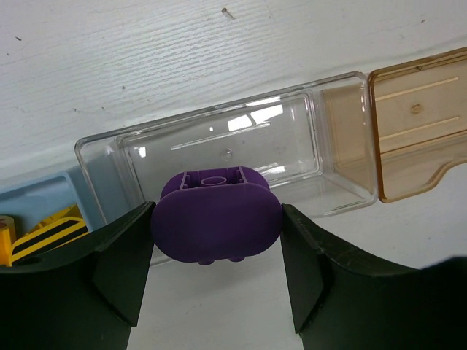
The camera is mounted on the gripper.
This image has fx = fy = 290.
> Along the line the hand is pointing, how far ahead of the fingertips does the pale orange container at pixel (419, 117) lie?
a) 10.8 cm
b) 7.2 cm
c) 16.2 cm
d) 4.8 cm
a
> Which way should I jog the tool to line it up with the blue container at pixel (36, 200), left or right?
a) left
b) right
a
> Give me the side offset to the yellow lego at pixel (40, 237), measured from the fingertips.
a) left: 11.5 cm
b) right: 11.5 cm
a
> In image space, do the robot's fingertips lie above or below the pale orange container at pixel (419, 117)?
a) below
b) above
a
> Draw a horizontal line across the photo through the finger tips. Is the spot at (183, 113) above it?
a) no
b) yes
b
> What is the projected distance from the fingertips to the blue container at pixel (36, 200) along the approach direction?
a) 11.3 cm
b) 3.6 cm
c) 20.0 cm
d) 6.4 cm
b
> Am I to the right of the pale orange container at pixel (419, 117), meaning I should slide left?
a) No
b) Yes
a
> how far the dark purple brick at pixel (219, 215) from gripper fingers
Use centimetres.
1.9 cm
